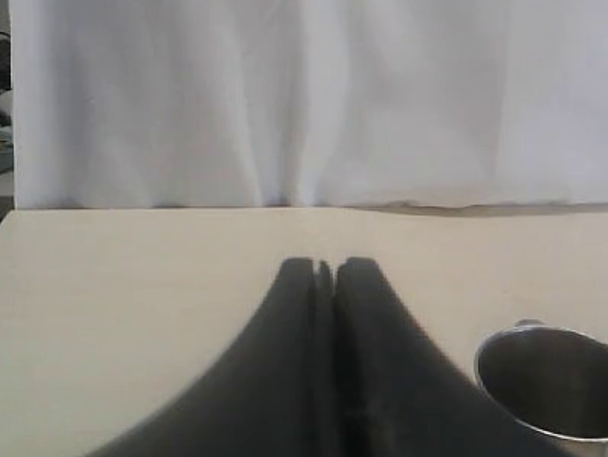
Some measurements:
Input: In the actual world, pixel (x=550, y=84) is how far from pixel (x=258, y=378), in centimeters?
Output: 62.8 centimetres
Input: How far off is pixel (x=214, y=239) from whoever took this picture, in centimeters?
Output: 64.7 centimetres
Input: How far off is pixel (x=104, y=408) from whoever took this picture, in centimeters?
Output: 46.1 centimetres
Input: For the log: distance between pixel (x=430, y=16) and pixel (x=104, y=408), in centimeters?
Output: 39.2 centimetres
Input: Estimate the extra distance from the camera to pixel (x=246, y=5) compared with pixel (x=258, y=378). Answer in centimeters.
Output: 52.9 centimetres
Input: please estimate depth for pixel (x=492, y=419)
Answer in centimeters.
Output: 7.3 centimetres
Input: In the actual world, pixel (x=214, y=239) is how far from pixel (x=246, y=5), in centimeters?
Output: 19.8 centimetres
